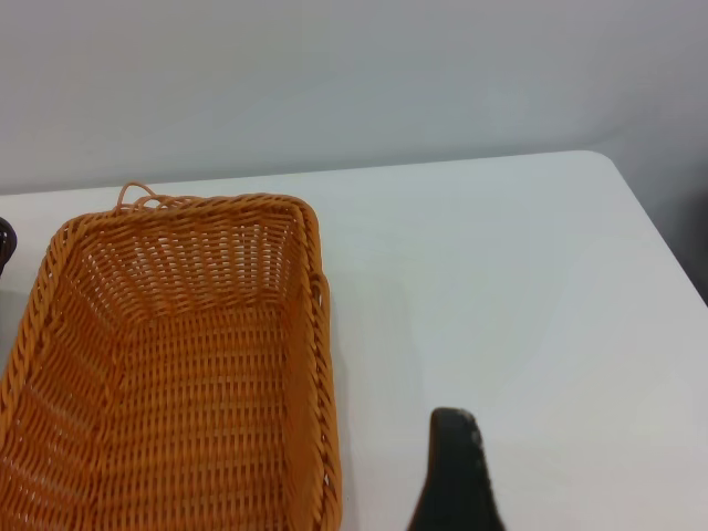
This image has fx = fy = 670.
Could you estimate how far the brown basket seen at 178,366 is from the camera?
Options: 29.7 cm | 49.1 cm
49.1 cm
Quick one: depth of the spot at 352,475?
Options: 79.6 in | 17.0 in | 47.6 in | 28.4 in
17.0 in
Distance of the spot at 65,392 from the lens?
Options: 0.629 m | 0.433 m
0.433 m
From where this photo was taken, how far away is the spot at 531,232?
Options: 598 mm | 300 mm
598 mm
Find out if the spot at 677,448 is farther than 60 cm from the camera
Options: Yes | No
No
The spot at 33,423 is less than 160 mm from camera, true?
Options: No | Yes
No
